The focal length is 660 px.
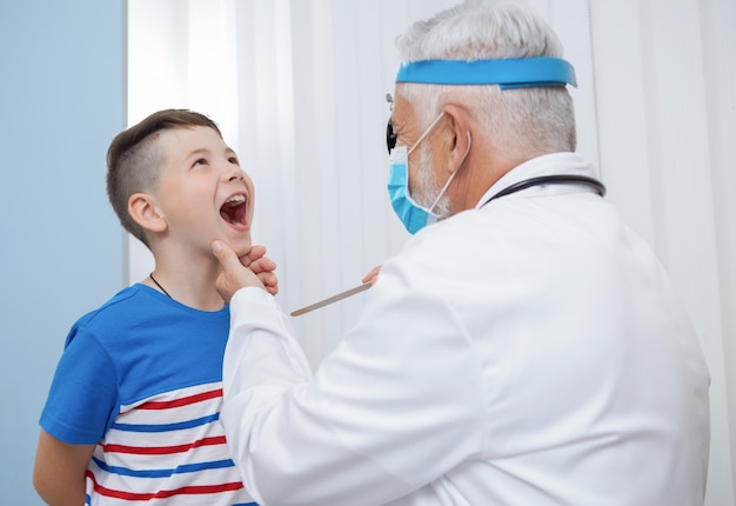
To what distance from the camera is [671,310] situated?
2.55 feet

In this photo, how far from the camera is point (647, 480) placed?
68 cm

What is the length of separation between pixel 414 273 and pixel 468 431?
17 centimetres

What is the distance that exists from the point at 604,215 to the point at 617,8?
0.71m

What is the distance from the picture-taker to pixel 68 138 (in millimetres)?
1952

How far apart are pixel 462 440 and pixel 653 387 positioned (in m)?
0.21

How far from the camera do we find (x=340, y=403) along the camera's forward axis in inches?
27.3

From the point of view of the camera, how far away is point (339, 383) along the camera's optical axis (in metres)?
0.71

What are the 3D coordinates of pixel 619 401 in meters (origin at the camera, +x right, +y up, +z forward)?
(0.26, -0.15, 0.67)

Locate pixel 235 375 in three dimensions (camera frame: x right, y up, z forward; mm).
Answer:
(-174, -161, 860)

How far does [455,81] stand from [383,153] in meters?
0.73

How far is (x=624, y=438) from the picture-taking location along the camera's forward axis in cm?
67

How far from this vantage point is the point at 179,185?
118 centimetres

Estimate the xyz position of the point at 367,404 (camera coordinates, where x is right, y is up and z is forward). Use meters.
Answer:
(0.00, -0.16, 0.68)

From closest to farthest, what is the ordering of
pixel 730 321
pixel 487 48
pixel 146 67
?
1. pixel 487 48
2. pixel 730 321
3. pixel 146 67

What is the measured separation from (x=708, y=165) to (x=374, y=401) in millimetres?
843

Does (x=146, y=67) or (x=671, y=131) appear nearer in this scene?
(x=671, y=131)

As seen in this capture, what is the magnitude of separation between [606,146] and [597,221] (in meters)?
0.61

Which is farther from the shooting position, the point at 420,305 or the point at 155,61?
the point at 155,61

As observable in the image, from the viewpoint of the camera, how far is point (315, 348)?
1.69 metres

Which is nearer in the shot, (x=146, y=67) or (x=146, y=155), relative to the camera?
(x=146, y=155)

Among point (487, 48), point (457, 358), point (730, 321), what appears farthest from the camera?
point (730, 321)

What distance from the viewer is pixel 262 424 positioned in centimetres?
75
